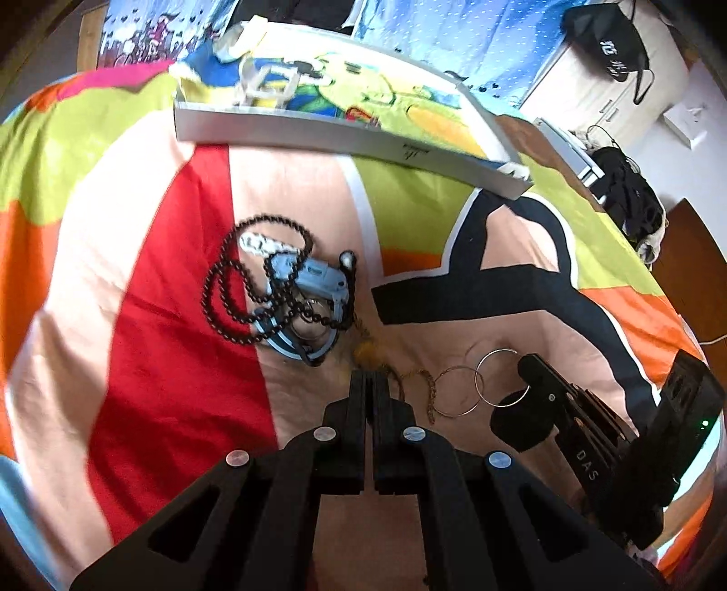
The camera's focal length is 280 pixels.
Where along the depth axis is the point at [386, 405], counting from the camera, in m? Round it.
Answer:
About 0.09 metres.
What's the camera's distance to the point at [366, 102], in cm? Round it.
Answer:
Around 24 centimetres.
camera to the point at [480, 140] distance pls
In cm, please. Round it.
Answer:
30 centimetres or so.
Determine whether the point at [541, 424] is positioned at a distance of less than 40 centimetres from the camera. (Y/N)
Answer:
Y.
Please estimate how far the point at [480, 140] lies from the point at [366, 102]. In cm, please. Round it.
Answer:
17 centimetres
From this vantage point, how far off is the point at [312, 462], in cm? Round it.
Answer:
Depth: 6 centimetres.
